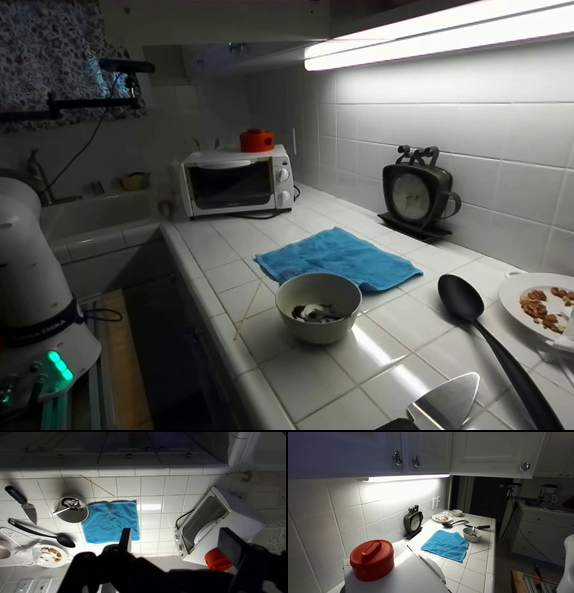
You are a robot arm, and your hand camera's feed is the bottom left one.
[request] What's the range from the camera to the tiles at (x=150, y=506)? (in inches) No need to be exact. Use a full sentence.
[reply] In this image, the depth of the tiles at (x=150, y=506) is roughly 33 in.
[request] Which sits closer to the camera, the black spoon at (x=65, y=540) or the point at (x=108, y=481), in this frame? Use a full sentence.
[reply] Looking at the black spoon at (x=65, y=540) and the point at (x=108, y=481), what sits nearer the lens is the point at (x=108, y=481).
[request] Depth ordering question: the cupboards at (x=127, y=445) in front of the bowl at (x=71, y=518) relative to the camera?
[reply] no
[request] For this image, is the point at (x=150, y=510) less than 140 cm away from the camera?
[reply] yes
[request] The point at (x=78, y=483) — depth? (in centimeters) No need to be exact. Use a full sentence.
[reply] In this image, the depth of the point at (x=78, y=483) is roughly 72 cm.
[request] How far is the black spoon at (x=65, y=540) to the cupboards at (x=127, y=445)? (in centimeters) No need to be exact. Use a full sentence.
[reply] The direct distance between the black spoon at (x=65, y=540) and the cupboards at (x=127, y=445) works out to 63 cm.
